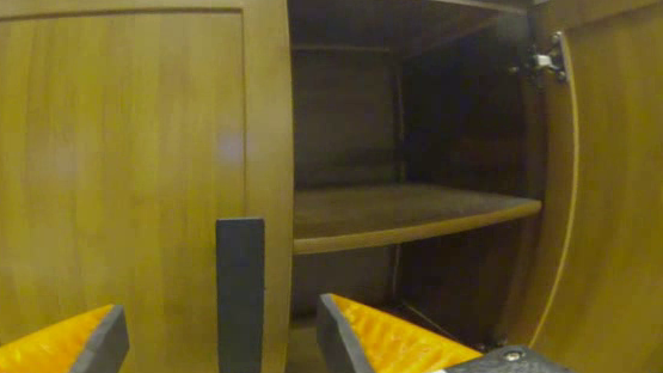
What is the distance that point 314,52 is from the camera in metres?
0.646

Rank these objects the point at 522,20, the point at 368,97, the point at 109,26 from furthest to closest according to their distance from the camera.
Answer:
the point at 368,97, the point at 522,20, the point at 109,26

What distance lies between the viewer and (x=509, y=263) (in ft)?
1.482

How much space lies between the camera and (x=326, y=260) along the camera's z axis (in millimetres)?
708

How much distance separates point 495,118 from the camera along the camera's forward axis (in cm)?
46.5

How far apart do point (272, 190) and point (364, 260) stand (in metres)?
0.488

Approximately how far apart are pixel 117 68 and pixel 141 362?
0.927ft

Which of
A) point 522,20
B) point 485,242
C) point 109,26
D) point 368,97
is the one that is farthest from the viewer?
point 368,97

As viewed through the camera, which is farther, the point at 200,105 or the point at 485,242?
the point at 485,242

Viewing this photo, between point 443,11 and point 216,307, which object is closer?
point 216,307

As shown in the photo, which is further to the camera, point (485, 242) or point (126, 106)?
point (485, 242)

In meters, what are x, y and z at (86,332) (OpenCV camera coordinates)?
(-0.087, 0.072, 0.118)

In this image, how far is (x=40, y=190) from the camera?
0.221 meters

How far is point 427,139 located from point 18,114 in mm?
582

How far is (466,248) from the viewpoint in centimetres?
55.0

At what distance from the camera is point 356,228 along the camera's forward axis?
0.344 m

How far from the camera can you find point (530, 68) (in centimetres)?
38.2

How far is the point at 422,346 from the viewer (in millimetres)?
127

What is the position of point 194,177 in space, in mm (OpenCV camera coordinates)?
(-99, -6, 266)

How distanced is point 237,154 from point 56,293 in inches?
7.68

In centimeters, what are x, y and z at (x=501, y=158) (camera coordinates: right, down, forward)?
(22.2, -2.8, 46.2)

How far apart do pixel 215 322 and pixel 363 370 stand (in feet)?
0.690

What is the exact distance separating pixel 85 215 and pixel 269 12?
9.12 inches
